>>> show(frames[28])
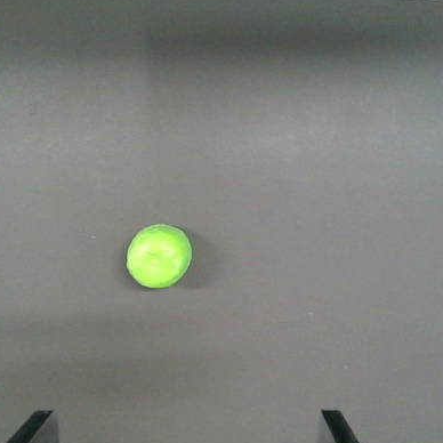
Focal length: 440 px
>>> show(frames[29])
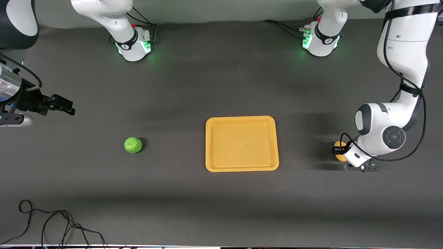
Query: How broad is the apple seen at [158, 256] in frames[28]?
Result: about 0.07 m
